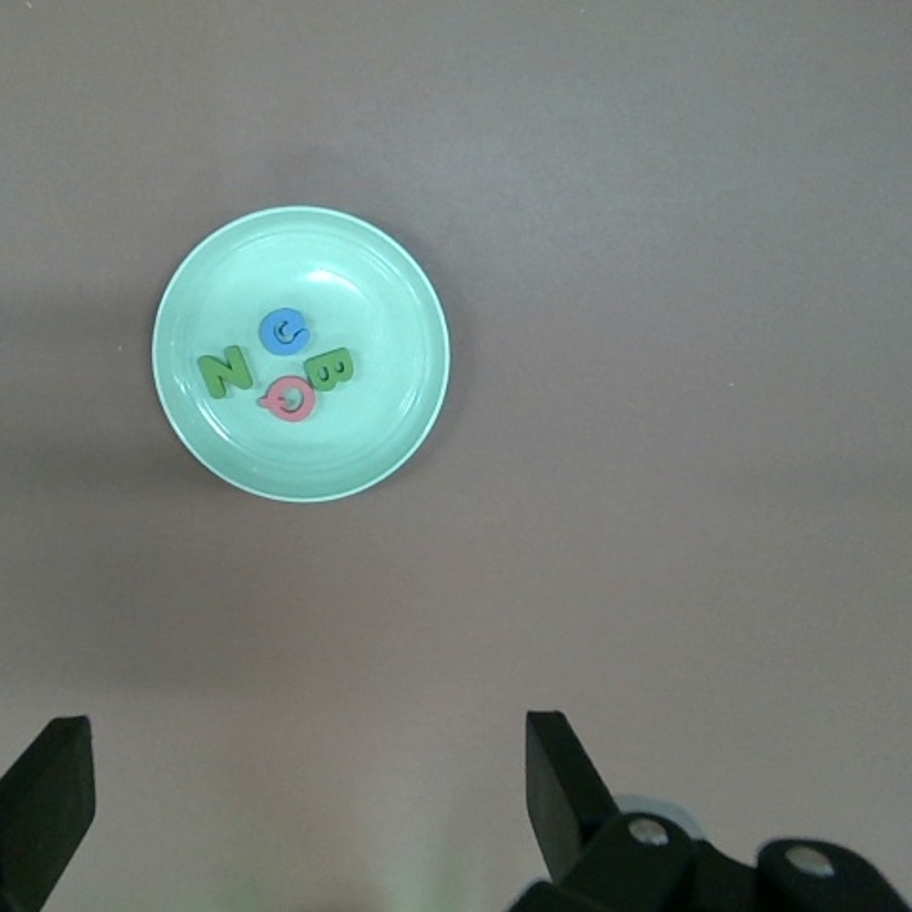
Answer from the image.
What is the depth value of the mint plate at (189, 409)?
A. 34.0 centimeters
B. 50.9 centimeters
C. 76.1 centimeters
B. 50.9 centimeters

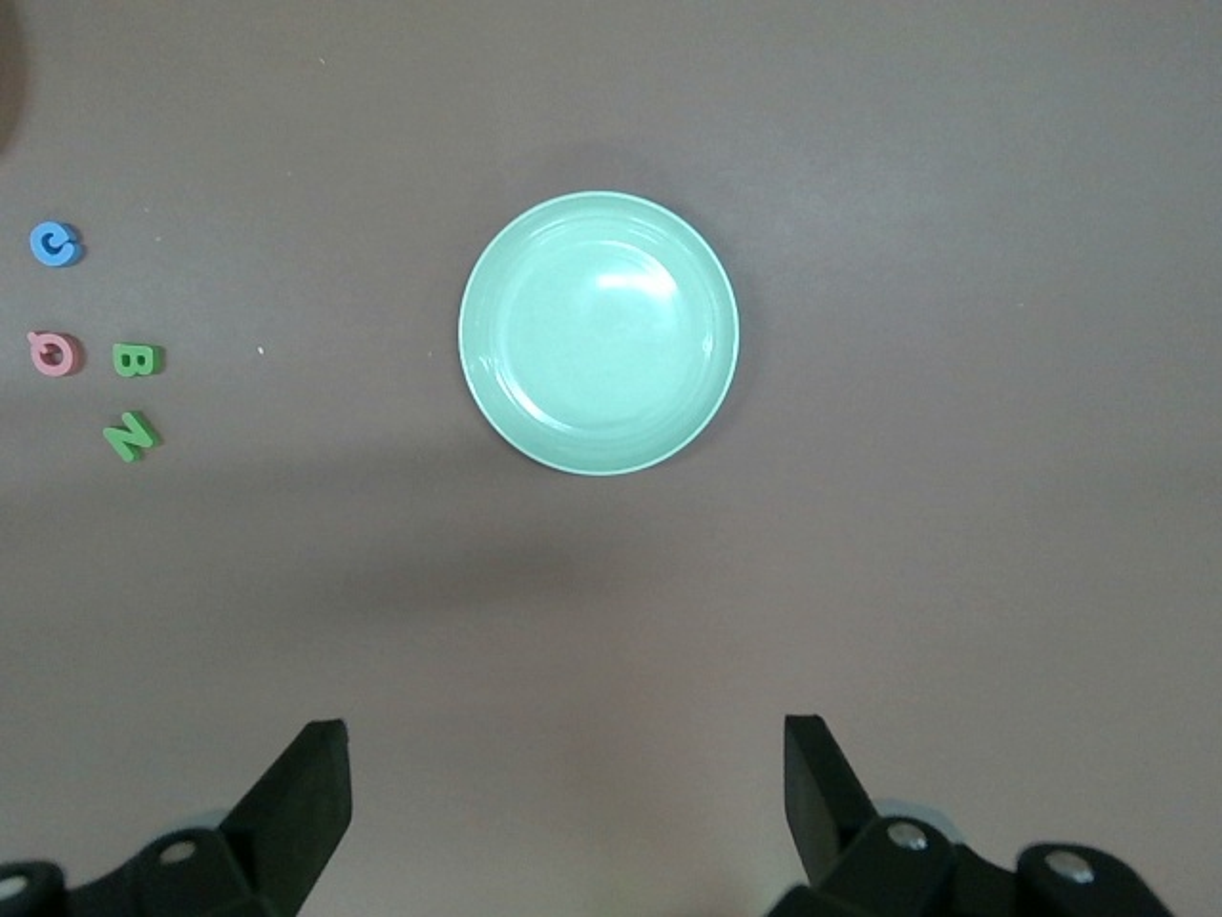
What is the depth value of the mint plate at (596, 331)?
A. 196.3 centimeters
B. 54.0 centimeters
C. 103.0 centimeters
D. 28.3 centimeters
B. 54.0 centimeters

